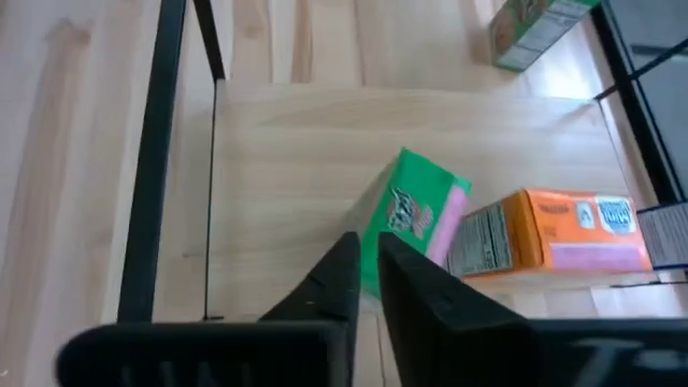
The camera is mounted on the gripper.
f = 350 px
> For the spot at (513, 326) and the spot at (191, 218), whose distance to the camera is larger?
The spot at (191, 218) is more distant.
> What depth does the camera see the spot at (226, 83) at?
I'd estimate 30.6 cm.
> Estimate the distance between the camera and the spot at (350, 192).
Its depth is about 29.6 cm.
> distance camera the spot at (534, 228)
It's about 17.6 cm away.
> Guess how far the spot at (651, 238) is from the lens.
Around 24.0 cm.
